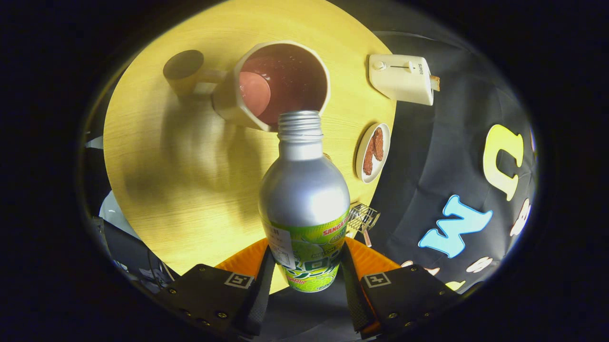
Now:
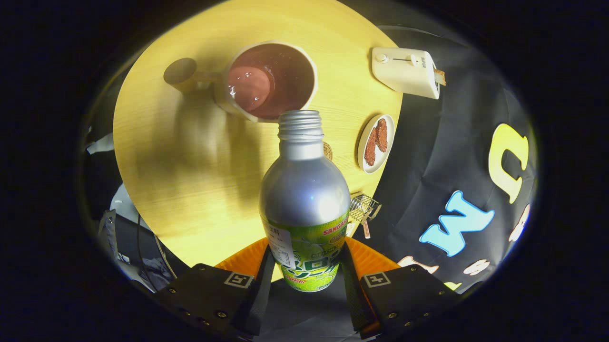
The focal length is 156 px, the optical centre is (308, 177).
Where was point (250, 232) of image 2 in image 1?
hidden
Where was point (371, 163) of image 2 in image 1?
[368, 173]
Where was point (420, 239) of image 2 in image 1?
[419, 244]
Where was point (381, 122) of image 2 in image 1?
[378, 131]
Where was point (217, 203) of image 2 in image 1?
[215, 219]
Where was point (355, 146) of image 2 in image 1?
[354, 156]
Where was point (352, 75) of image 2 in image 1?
[350, 84]
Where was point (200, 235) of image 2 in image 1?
[198, 253]
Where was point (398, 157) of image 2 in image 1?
[394, 166]
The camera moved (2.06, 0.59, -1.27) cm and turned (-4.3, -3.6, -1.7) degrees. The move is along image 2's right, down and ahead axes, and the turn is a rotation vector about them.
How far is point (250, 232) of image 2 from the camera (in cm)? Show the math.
In image 1: hidden, so can't triangulate
Estimated depth ≈ 29.7 cm
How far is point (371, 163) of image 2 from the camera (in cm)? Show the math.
In image 1: (368, 173)
Lens distortion: small
Corrected for the turn = (368, 173) rotated by (4.3, 3.6, 1.7) degrees = (380, 163)
Shift in x = 380 - 371 = 9 px, too small to triangulate
Estimated depth ≈ 44.1 cm
